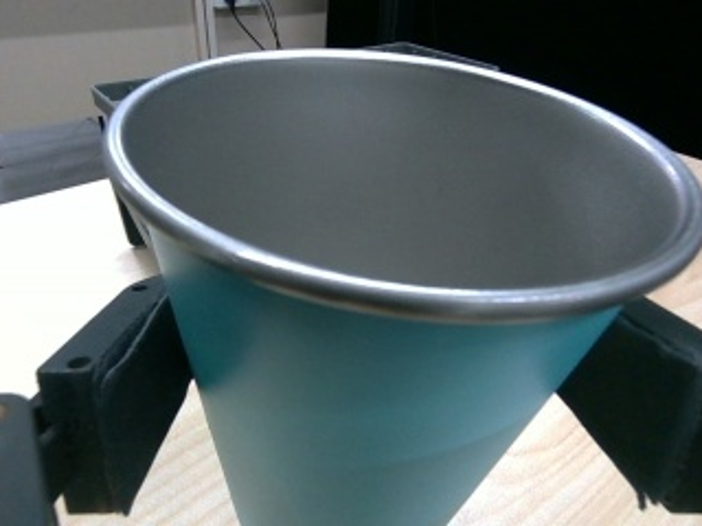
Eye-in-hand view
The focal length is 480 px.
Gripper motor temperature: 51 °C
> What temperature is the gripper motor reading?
The gripper motor is reading 51 °C.
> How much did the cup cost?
Can't tell from the photo
> Nearer to camera: the spot at pixel [378, 200], or the spot at pixel [51, 86]?
the spot at pixel [378, 200]
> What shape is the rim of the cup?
Round, like a circle
> Measure the straight-line distance from the teal cup seen at [349, 417] to the spot at pixel [560, 220]. Answer in inches.
2.2 in
> What distance separates the spot at pixel [330, 415] from the camera? Answer in inches.
2.3 in
> Estimate the camera's range to the teal cup seen at [349, 417]. Answer in inches.
2.3 in
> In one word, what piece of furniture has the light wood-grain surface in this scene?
Table
